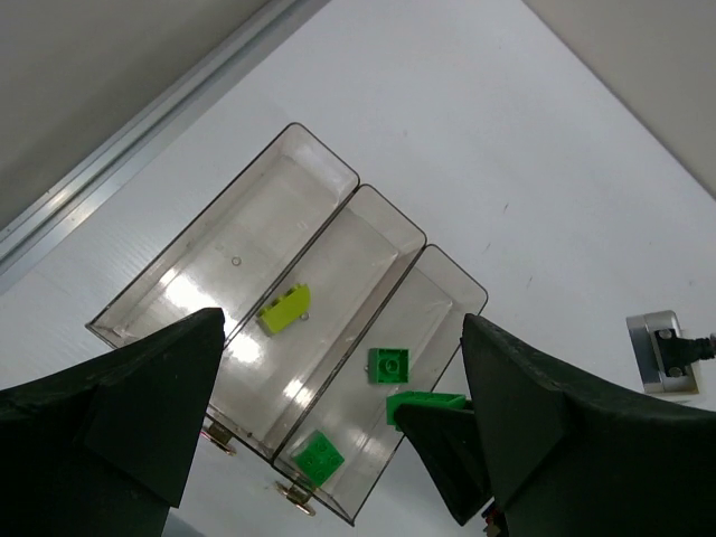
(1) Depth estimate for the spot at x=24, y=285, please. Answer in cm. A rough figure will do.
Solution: 34 centimetres
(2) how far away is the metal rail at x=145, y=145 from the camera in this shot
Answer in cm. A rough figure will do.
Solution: 39 centimetres
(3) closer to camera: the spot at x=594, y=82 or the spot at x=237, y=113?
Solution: the spot at x=237, y=113
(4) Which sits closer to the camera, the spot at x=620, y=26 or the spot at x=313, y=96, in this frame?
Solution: the spot at x=313, y=96
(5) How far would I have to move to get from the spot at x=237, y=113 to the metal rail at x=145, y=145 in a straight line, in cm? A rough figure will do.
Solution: 9 centimetres
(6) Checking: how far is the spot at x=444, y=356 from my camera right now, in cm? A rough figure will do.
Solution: 44 centimetres
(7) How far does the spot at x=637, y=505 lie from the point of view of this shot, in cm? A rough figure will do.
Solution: 6 centimetres
